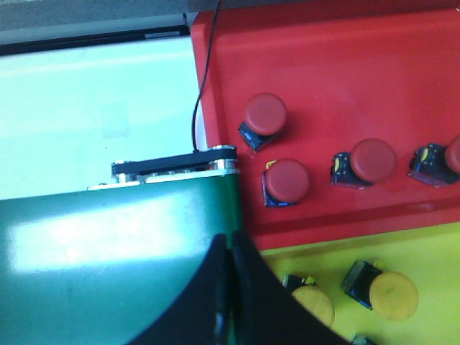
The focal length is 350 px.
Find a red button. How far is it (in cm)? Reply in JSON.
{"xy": [372, 157], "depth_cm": 29.7}
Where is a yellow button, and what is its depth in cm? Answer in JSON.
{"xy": [393, 295], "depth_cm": 28.0}
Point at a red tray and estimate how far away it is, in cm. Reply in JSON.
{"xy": [356, 78], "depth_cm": 39.1}
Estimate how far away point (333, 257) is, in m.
0.357
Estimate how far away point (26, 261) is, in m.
0.289
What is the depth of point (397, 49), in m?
0.398
